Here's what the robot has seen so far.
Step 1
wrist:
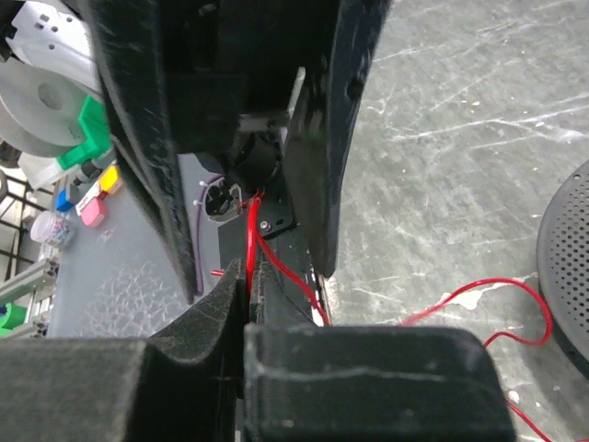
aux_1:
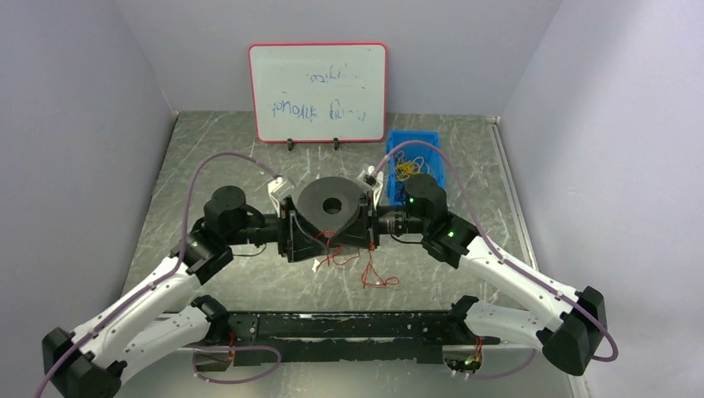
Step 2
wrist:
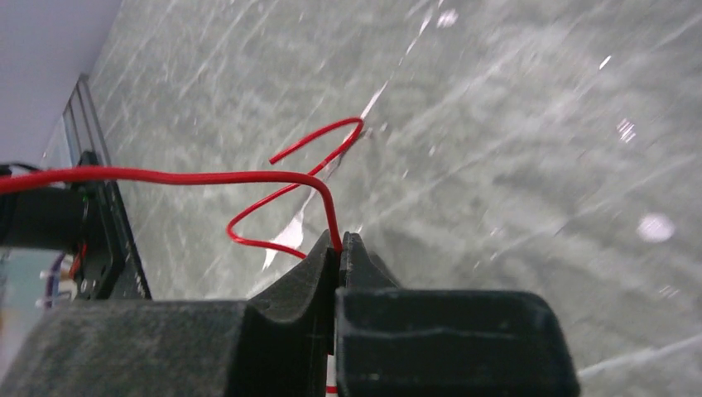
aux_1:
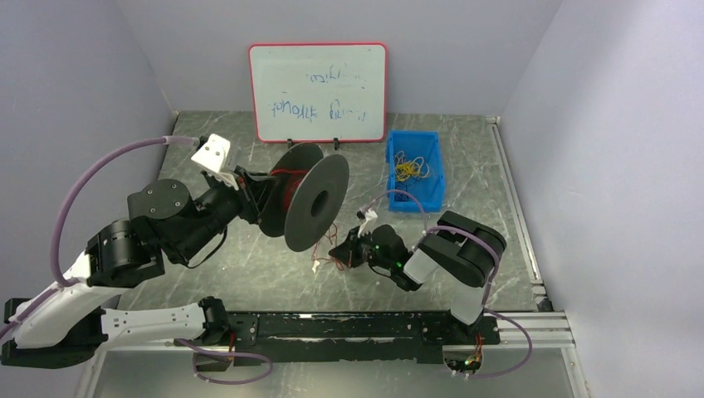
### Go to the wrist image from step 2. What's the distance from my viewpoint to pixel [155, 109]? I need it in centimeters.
By my estimate, pixel [155, 109] is 33.9 cm from the camera.

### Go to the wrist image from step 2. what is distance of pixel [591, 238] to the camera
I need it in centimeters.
The estimated depth of pixel [591, 238] from the camera is 10.8 cm.

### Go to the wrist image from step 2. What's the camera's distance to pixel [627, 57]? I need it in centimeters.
Pixel [627, 57] sits 11.2 cm from the camera.

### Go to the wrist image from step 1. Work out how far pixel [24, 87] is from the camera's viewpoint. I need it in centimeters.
From the lens, pixel [24, 87] is about 68.6 cm away.

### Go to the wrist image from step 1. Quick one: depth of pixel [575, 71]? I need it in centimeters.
In camera coordinates, pixel [575, 71] has a depth of 39.7 cm.

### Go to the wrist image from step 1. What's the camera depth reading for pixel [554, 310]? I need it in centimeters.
Looking through the camera, pixel [554, 310] is about 26.5 cm away.

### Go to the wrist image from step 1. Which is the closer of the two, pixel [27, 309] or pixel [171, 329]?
Depth-wise, of pixel [27, 309] and pixel [171, 329], the nearer is pixel [171, 329].

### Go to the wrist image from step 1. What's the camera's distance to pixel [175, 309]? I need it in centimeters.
By my estimate, pixel [175, 309] is 52.0 cm from the camera.

